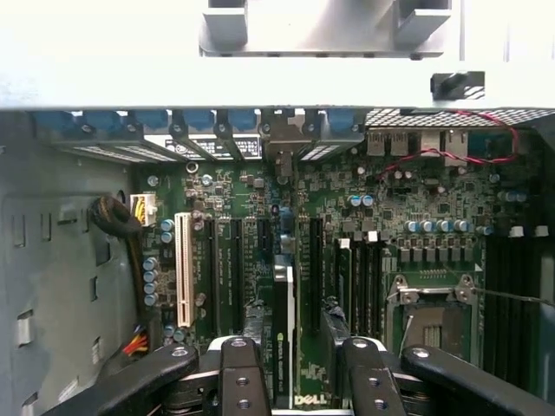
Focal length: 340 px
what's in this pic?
The inside of an open computer case with a green circuit board, card slots and cables, and a black gripper reaching in from the bottom edge.

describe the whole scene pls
A wrist camera looks into an open metal PC chassis with a green board covered in slots, capacitors and connectors. Blue clips line the expansion slots along the top, and a thin red wire runs across the upper right. The black gripper fingers are in the foreground at the bottom.

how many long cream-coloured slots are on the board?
There's one, towards the left side of the board.

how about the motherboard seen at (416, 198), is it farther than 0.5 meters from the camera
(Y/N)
N

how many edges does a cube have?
12 edges

